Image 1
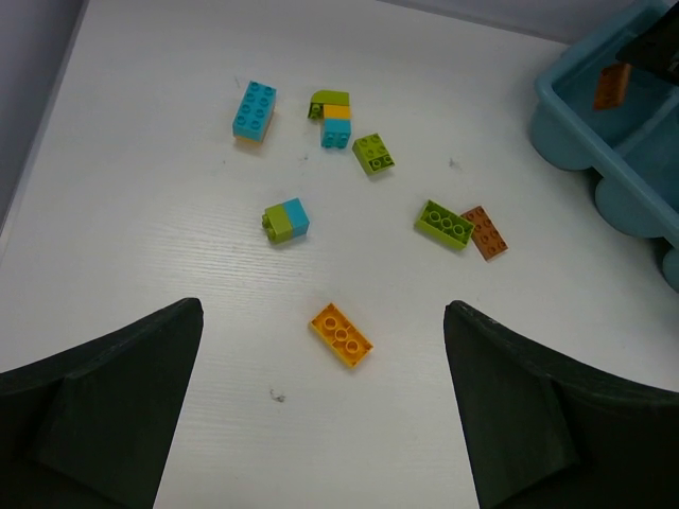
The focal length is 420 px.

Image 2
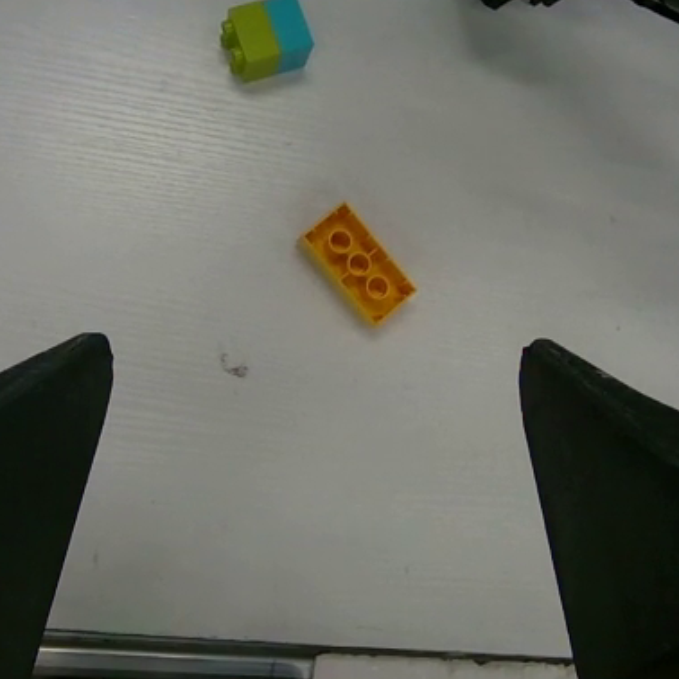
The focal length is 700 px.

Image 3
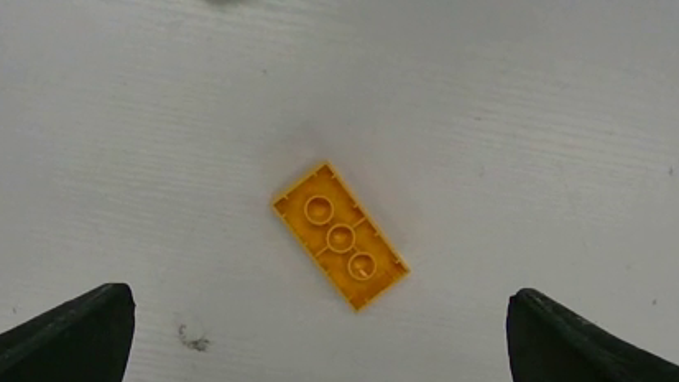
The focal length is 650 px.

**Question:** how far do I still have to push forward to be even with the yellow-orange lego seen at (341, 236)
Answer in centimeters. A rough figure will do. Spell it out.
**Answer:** ten centimetres

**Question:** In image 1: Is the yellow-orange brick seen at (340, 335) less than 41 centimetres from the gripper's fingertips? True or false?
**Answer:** true

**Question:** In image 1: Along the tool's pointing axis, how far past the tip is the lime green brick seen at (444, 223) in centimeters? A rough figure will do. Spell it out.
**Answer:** twenty-six centimetres

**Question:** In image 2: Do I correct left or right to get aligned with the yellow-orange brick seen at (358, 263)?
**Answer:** right

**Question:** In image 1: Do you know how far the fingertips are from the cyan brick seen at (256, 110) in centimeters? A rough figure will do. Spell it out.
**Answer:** thirty-six centimetres

